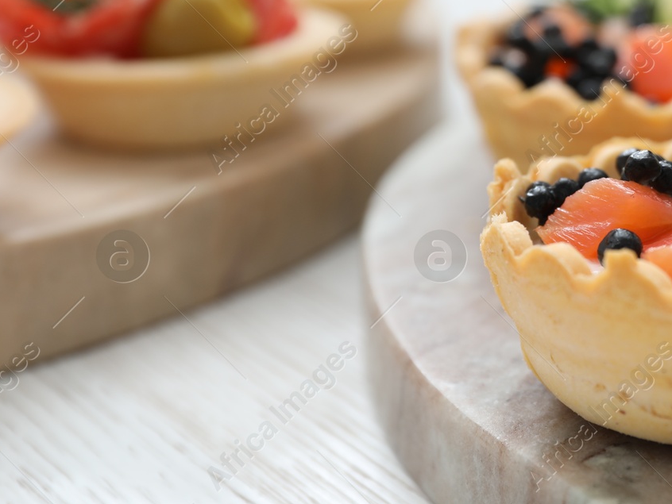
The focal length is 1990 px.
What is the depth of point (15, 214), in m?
0.30
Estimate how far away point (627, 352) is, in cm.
23.8
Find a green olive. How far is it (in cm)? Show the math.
Pixel: (199, 17)
Opposite edges: (141, 38), (249, 0)
Size in the image = √((249 − 141)² + (38 − 0)²) = 114 px
True size ≈ 1.9 cm
Distance from the camera = focal length × true size / size in the image = 1990 × 1.9 / 114 = 33.2 cm
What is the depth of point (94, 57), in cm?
33.0
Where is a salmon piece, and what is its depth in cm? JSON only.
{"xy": [612, 214], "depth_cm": 25.2}
